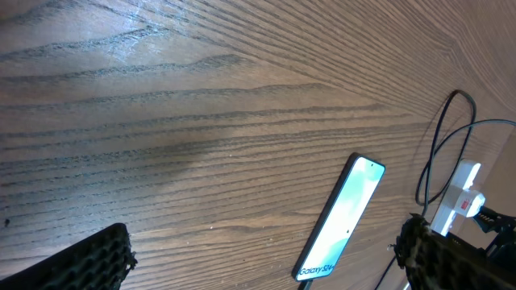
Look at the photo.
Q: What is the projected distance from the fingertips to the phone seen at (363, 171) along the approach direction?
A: 6.7 inches
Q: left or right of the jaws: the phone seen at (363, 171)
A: right
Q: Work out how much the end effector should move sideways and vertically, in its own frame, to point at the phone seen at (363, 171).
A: right: 4.5 inches, then down: 3.0 inches
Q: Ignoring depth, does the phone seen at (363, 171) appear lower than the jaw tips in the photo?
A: no
